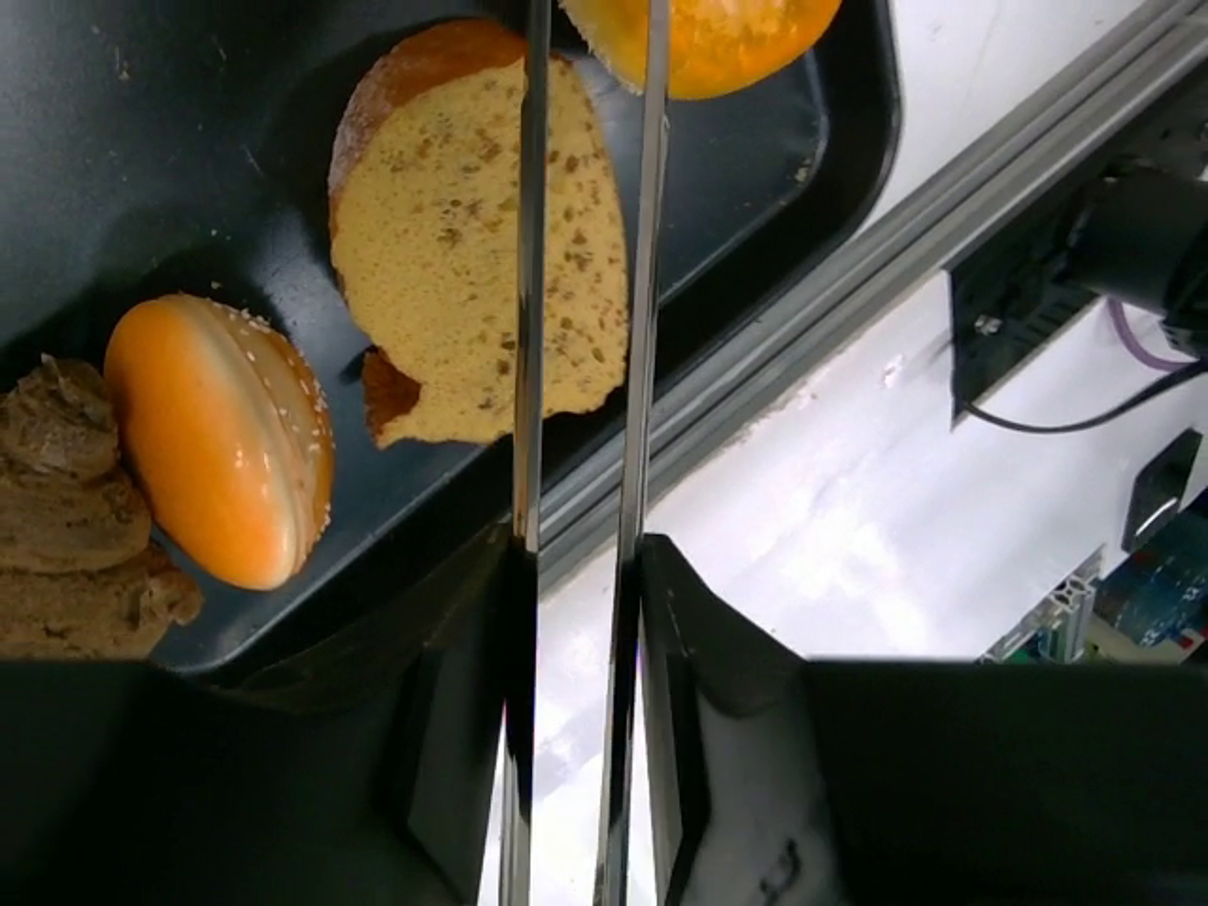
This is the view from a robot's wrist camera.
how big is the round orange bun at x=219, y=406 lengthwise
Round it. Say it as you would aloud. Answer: eight centimetres
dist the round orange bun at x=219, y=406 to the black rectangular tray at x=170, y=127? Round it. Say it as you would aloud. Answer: seven centimetres
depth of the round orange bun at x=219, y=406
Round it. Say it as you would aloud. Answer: seventeen centimetres
